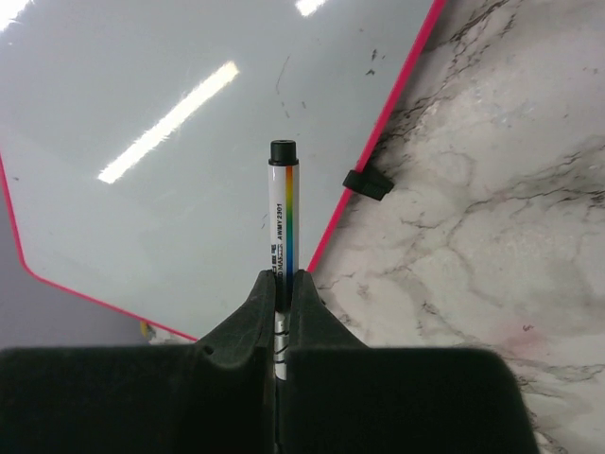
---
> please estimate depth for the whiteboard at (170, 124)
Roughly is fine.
I'd estimate 27 centimetres.
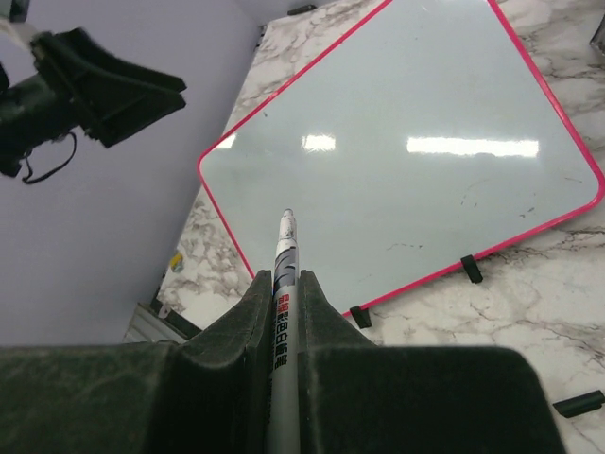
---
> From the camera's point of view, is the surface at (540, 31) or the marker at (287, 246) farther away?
The surface at (540, 31) is more distant.
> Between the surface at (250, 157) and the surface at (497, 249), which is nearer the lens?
The surface at (497, 249) is nearer the lens.
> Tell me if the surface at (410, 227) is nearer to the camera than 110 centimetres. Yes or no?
Yes.
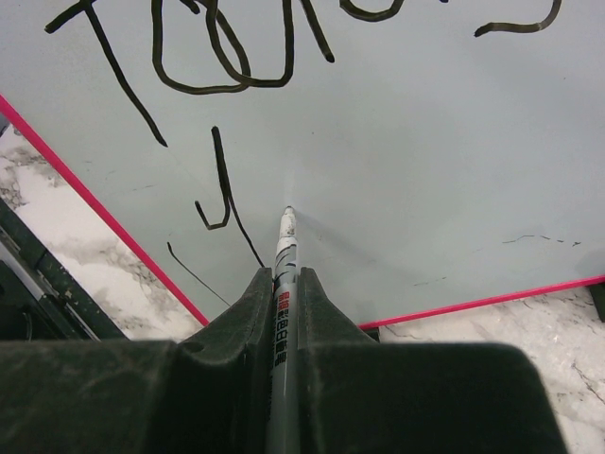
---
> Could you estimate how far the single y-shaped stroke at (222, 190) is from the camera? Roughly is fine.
The depth is 18 centimetres.
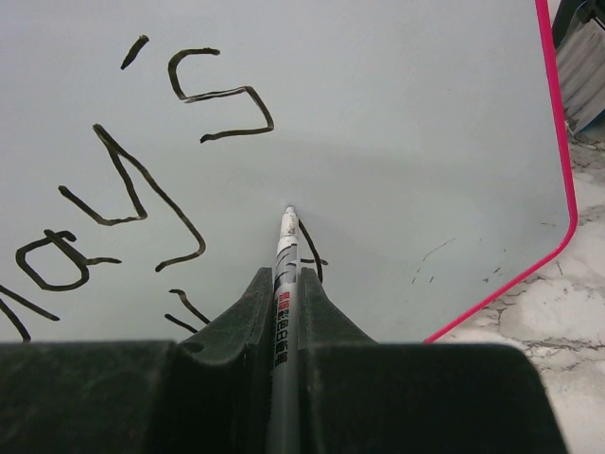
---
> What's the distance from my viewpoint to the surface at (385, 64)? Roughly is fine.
Its depth is about 17 centimetres.
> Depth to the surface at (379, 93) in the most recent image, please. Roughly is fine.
Its depth is about 17 centimetres.
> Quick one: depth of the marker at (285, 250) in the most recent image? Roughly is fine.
The camera is 15 centimetres from the marker at (285, 250) in the most recent image.
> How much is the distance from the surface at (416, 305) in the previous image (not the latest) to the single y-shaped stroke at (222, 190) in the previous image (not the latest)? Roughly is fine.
15 centimetres or so.
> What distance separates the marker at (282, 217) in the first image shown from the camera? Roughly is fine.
Roughly 13 centimetres.
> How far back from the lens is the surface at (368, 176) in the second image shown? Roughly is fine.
The depth is 45 centimetres.
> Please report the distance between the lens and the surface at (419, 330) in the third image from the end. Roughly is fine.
I'd say 45 centimetres.
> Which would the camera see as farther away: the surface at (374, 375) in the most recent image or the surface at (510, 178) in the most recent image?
It's the surface at (510, 178) in the most recent image.
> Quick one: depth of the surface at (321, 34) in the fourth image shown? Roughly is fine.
16 centimetres, roughly.
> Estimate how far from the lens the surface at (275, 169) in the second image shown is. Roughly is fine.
It's about 50 centimetres away.
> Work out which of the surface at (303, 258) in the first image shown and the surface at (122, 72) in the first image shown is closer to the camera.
It looks like the surface at (122, 72) in the first image shown is nearer.
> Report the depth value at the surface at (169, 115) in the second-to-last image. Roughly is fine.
I'd say 16 centimetres.
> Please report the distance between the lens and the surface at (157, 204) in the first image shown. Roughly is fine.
Depth: 32 centimetres.
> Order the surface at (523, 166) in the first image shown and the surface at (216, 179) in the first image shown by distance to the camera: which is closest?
The surface at (523, 166) in the first image shown is in front.
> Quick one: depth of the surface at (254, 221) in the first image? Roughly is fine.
Somewhere near 31 centimetres.
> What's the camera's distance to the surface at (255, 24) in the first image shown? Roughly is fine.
I'd say 22 centimetres.
